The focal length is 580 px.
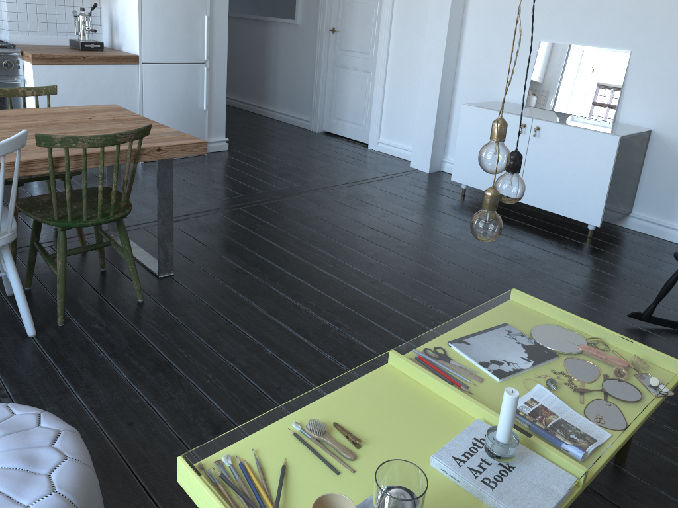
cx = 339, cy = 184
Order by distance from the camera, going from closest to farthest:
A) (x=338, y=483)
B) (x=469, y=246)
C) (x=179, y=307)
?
(x=179, y=307), (x=469, y=246), (x=338, y=483)

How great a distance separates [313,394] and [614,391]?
185 inches

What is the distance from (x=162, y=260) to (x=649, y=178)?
10.9 ft

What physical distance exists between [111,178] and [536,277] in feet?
8.00

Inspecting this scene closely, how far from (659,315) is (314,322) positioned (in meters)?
1.78

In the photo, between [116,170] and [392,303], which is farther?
[392,303]

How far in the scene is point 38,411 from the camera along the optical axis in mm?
1441

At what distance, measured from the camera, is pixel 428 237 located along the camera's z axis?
147 inches

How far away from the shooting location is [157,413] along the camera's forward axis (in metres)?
1.98

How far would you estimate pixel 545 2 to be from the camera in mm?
4463

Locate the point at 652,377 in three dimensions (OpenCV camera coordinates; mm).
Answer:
(4813, 2963, 8951)

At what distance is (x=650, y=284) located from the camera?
3.32m

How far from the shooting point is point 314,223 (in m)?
3.82

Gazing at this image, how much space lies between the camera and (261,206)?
13.3 feet

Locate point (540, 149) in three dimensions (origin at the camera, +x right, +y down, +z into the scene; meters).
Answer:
(1.40, -0.24, 4.06)

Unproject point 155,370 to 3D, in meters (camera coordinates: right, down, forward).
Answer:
(-0.69, 0.70, 2.19)

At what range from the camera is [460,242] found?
3.70 m

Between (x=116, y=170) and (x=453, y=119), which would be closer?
(x=116, y=170)

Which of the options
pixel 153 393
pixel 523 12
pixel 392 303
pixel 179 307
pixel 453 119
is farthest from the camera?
pixel 453 119

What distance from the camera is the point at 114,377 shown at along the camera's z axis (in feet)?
7.01

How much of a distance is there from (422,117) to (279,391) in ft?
11.5

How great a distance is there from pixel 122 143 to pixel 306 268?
1168 millimetres
